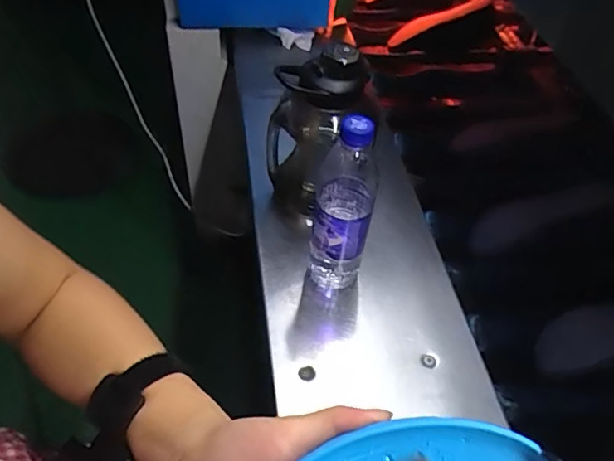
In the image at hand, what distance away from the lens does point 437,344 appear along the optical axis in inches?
23.29

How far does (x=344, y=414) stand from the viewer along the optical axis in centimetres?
26.1

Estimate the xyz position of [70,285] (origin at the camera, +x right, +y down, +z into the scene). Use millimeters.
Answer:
(-166, 39, 366)

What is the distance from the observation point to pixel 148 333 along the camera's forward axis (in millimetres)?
363

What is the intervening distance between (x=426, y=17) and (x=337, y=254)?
725mm

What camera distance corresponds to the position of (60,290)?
35.8cm

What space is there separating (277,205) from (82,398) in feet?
1.42

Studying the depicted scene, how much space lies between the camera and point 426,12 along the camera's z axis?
3.744 feet

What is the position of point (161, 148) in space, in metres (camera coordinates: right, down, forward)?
(-0.406, -0.228, 1.446)

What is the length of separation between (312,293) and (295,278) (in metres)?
0.03

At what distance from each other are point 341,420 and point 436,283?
0.43m

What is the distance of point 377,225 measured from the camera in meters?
0.72

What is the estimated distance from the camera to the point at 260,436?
26.4 cm

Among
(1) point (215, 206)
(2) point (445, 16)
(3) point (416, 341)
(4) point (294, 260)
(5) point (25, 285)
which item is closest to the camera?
(5) point (25, 285)

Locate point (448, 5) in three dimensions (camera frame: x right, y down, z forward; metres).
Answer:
(0.298, -0.475, 1.085)

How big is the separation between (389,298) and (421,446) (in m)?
0.41

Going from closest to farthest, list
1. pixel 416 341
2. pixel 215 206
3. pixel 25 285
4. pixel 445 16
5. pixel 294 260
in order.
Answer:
pixel 25 285
pixel 416 341
pixel 294 260
pixel 445 16
pixel 215 206

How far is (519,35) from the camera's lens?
1163mm

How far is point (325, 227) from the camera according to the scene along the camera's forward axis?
559 mm

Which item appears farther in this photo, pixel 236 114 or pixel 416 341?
pixel 236 114

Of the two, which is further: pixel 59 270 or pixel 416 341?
pixel 416 341

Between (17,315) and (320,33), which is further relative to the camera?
(320,33)

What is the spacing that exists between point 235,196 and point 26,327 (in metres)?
0.99
